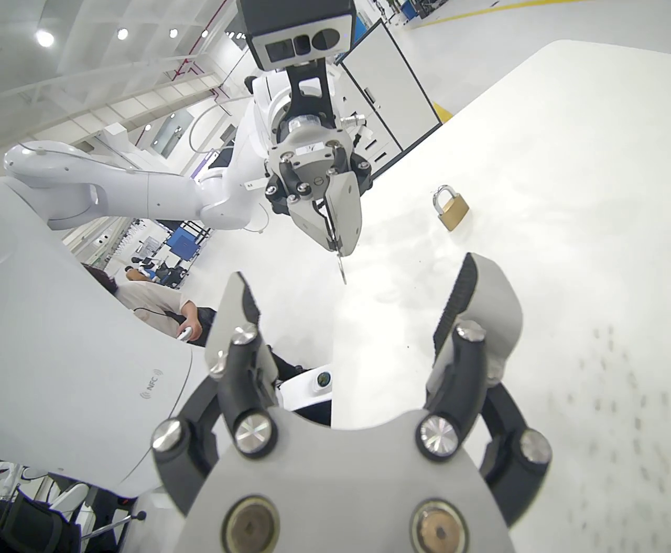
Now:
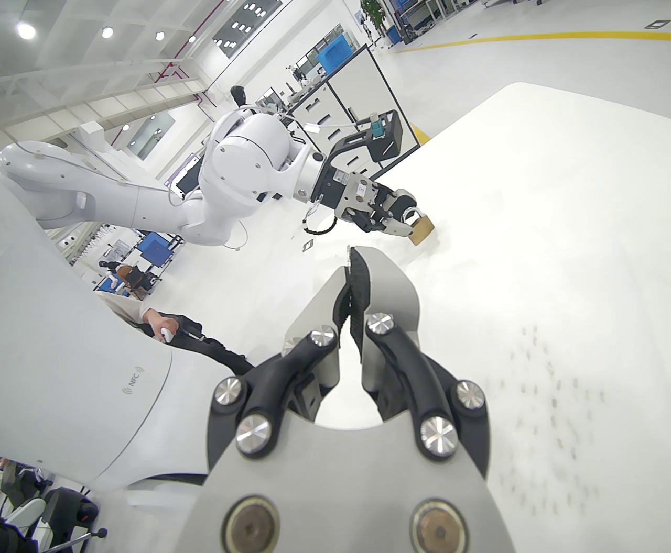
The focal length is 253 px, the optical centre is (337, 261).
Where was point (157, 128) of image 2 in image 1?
[177, 125]
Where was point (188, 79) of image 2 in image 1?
[204, 75]
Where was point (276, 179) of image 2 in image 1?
moved
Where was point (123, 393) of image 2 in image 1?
[141, 398]
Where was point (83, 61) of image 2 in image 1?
[101, 65]
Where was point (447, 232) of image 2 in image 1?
[485, 215]
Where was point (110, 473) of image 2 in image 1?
[132, 478]
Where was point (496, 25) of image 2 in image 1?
out of view
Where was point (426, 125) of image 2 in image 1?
[448, 101]
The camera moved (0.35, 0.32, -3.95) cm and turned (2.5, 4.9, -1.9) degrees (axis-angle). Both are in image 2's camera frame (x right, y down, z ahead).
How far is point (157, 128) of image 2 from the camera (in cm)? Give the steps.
Match in image 1: (177, 125)
Lens distortion: too large to triangulate
Depth by eye ≈ 527.8 cm
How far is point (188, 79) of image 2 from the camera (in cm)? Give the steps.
Match in image 1: (204, 75)
Lens distortion: too large to triangulate
Depth by eye ≈ 543.4 cm
